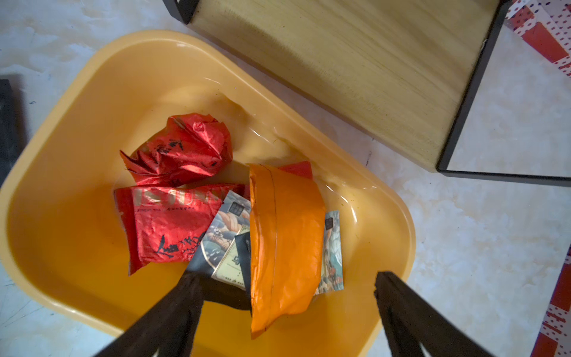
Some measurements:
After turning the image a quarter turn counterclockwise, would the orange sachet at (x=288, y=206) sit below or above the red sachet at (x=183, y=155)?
above
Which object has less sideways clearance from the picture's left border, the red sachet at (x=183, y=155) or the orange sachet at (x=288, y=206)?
the red sachet
